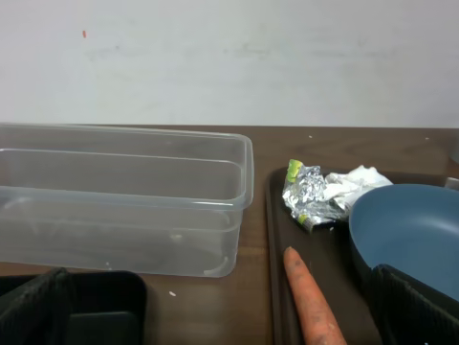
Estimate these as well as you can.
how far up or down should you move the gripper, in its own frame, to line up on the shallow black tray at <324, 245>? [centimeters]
14.9 centimeters down
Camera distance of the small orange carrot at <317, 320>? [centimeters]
about 23.8 centimeters
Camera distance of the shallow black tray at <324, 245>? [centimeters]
about 34.0 centimeters
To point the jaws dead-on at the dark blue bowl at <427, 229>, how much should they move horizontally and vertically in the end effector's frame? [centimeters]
23.7 centimeters right, then 14.1 centimeters down
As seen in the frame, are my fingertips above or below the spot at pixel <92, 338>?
above
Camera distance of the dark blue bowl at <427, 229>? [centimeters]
about 35.2 centimeters
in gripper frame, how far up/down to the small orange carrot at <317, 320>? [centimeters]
13.5 centimeters down
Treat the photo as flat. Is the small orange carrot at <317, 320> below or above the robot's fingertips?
below
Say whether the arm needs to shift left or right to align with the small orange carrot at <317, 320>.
right
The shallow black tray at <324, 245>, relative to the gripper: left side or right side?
right
